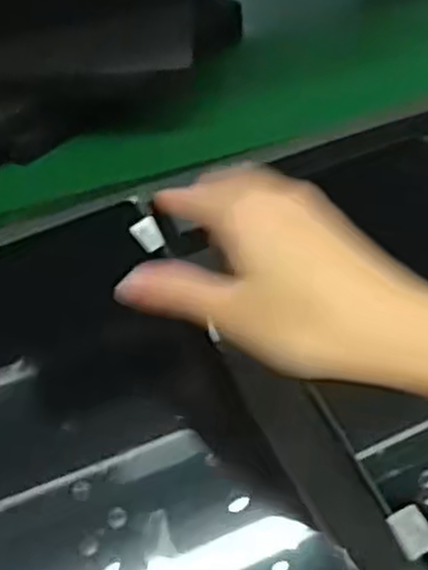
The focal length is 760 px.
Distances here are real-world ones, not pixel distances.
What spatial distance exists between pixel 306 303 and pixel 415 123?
0.28 meters

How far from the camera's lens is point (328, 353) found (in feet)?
0.93

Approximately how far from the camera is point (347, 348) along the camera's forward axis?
0.922ft

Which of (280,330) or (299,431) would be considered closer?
(280,330)

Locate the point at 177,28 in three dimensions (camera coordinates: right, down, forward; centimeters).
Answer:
(-2.7, -19.1, 55.5)

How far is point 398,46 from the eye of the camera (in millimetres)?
781

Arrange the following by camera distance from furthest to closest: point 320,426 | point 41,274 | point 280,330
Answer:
point 41,274 → point 320,426 → point 280,330

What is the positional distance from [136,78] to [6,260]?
0.24m

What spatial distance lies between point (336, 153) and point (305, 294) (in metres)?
0.25

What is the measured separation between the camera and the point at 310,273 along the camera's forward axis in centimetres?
28.9

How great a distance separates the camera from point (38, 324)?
0.73 meters

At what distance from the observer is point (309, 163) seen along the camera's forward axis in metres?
0.51

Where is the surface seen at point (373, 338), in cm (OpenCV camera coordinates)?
(5.8, 1.9, 27.8)

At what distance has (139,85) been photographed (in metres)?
0.53

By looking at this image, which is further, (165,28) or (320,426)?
(165,28)

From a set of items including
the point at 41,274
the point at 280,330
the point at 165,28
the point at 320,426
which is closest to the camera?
the point at 280,330

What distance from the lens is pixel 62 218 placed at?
1.450 feet

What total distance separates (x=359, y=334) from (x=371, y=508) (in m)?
0.12

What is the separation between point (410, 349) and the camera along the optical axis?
27.6cm

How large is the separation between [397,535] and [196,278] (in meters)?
0.15

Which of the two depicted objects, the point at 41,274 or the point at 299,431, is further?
the point at 41,274

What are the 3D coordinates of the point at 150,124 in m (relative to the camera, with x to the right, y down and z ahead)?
(-0.047, -0.118, 0.551)

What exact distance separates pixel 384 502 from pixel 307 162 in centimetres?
22.8
